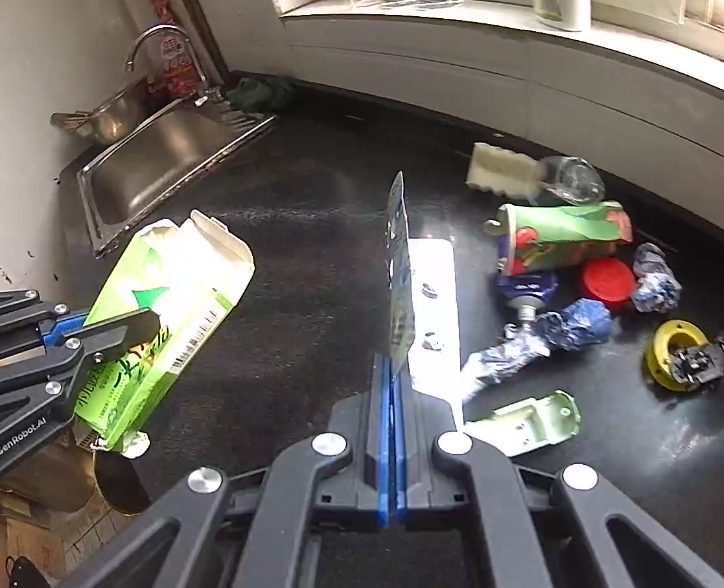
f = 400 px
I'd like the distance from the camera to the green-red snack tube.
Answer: around 27.9 cm
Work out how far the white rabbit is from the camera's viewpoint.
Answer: No white rabbit in view, so I can't say.
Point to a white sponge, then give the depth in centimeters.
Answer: column 501, row 168, 38.6 cm
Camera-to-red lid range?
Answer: around 29.6 cm
